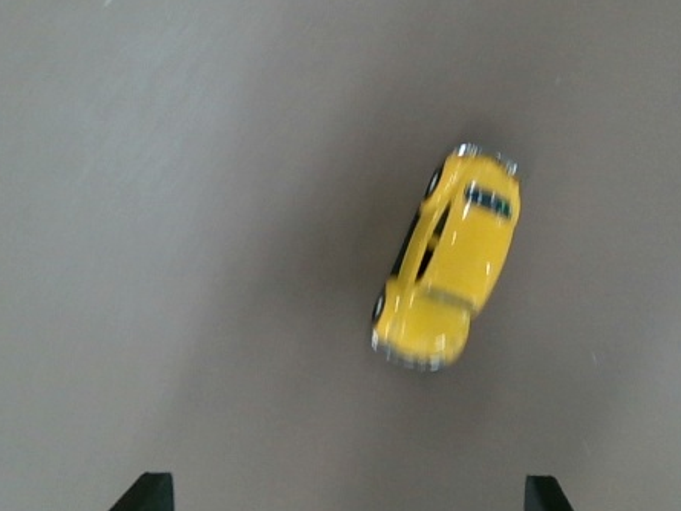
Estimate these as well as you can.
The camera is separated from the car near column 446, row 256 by 266 millimeters.
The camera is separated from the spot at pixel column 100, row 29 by 265 millimeters.
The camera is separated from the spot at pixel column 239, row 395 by 304 millimeters.
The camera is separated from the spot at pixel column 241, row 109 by 279 millimeters.
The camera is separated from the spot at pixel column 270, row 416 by 309 millimeters.
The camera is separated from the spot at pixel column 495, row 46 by 289 millimeters.
